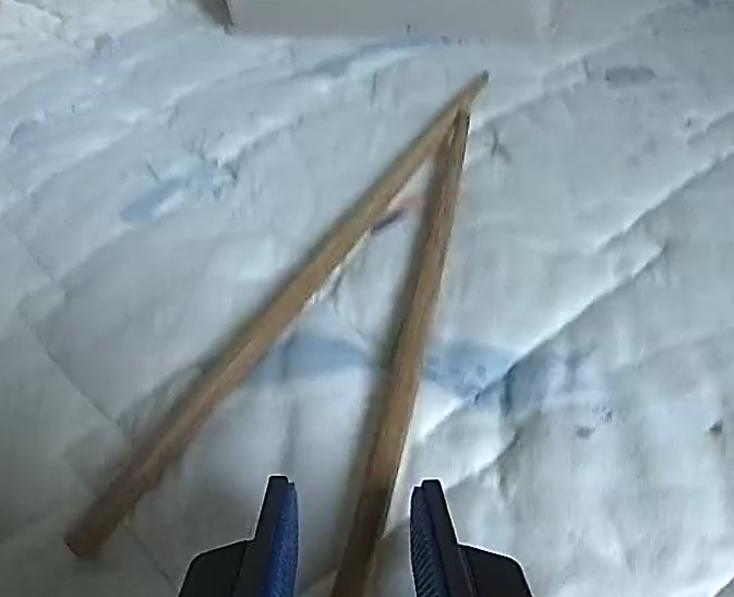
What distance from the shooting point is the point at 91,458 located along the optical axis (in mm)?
158

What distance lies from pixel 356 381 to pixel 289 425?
20mm

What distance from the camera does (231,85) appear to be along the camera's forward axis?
0.315 meters

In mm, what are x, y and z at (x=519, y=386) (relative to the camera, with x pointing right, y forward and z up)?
(37, 158, -21)

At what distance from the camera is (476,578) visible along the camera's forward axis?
8.9 cm

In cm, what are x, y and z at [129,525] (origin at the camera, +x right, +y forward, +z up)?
(-5.5, 14.3, -5.2)

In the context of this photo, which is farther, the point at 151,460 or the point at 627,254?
the point at 627,254

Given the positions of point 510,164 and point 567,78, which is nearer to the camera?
point 510,164

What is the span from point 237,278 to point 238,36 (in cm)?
23.0

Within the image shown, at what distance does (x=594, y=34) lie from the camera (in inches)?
12.17

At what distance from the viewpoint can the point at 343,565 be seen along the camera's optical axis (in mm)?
128

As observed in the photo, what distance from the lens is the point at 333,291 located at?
0.625ft

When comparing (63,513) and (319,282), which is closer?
(63,513)

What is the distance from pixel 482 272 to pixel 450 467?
0.064 m

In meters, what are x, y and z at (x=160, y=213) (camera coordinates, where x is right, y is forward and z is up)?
(-0.075, 0.237, 0.032)

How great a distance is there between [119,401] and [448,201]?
0.117 meters

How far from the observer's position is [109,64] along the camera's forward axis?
1.232 ft

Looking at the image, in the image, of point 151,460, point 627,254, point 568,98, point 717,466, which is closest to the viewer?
point 717,466

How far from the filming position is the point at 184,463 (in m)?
0.154

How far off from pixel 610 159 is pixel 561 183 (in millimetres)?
24

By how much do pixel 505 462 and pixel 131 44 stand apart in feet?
1.235

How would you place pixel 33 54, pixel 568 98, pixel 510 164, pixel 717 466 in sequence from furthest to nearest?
pixel 33 54 → pixel 568 98 → pixel 510 164 → pixel 717 466

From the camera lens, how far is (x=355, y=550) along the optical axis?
13.0cm
